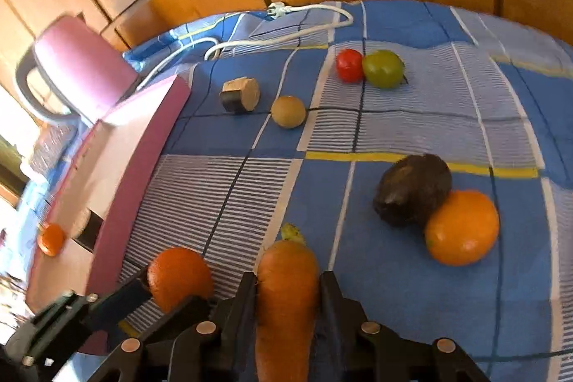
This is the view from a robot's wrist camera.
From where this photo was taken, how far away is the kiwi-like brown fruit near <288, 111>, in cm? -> 17.7cm
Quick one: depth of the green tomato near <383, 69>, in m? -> 0.162m
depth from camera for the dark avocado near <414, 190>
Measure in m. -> 0.101m
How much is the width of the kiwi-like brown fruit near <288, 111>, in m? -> 0.027m
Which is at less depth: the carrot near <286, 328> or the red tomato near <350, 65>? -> the carrot
